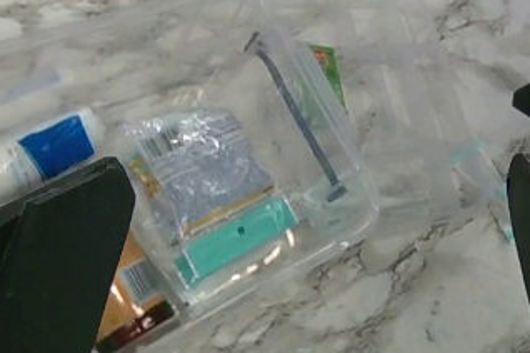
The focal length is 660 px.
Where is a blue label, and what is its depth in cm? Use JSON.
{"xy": [55, 147], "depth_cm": 38.1}
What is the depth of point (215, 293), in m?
0.42
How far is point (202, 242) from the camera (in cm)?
38.9
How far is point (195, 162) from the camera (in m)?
0.40
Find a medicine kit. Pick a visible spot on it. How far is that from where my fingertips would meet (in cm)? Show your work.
Where the fingertips would meet: at (317, 170), depth ≈ 14.9 cm
Medicine kit: at (345, 137), depth ≈ 37.0 cm
Forward = object depth - fingertip depth = 37.0 - 14.9 = 22.1 cm
Right of the fingertips ≈ 0.5 cm
Down from the fingertips ≈ 0.9 cm
Straight-line distance = √(forward² + right² + down²) = √(22.1² + 0.5² + 0.9²) = 22.1 cm
